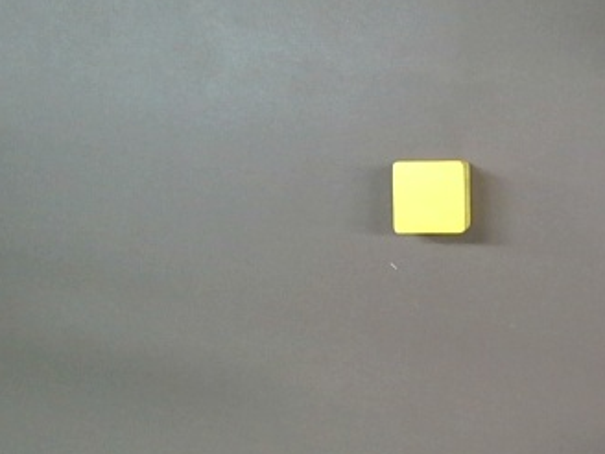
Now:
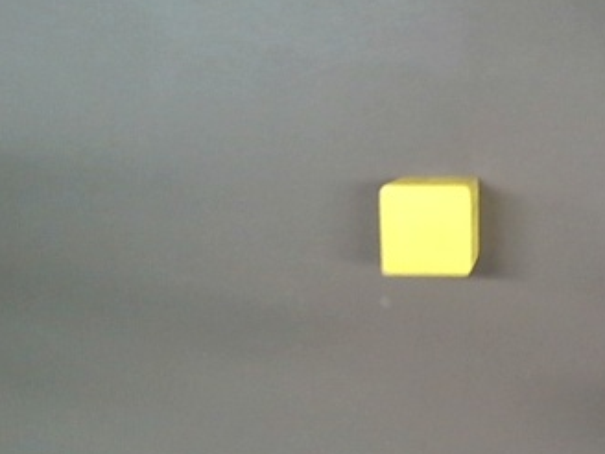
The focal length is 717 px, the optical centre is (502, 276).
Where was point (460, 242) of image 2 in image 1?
[456, 204]
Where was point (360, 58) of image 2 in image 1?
[375, 67]
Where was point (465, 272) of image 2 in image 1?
[461, 230]
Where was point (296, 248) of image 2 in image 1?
[319, 222]
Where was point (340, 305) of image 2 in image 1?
[355, 269]
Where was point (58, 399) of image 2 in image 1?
[112, 355]
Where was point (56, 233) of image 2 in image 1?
[119, 212]
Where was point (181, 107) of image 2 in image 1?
[229, 108]
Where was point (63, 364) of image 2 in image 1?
[119, 324]
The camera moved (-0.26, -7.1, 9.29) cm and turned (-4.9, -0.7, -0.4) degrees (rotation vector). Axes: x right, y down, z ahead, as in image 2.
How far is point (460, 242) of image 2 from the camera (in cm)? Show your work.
Same point in image 1: (456, 204)
Lens distortion: small
Without the rotation = (456, 204) rotated by (4.9, 0.7, 0.4) degrees = (465, 141)
Shift in y = 141 - 242 = -101 px
Pixels from centre = 141 - 276 = -135 px
Depth = (focal length · move down - pixels from centre · move ahead) / shift = (717 · (-7.1) - (-135) · 9.29) / (-101) = (-5090.7 - (-1254.15)) / (-101) = -3836.55 / (-101) = 38.0 cm
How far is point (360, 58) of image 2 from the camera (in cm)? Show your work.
Same point in image 1: (375, 67)
Lens distortion: small
Without the rotation = (375, 67) rotated by (4.9, 0.7, 0.4) degrees = (382, -2)
Shift in y = -2 - 58 = -60 px
Pixels from centre = -2 - 276 = -278 px
Depth = (focal length · move down - pixels from centre · move ahead) / shift = (717 · (-7.1) - (-278) · 9.29) / (-60) = (-5090.7 - (-2582.62)) / (-60) = -2508.08 / (-60) = 41.8 cm
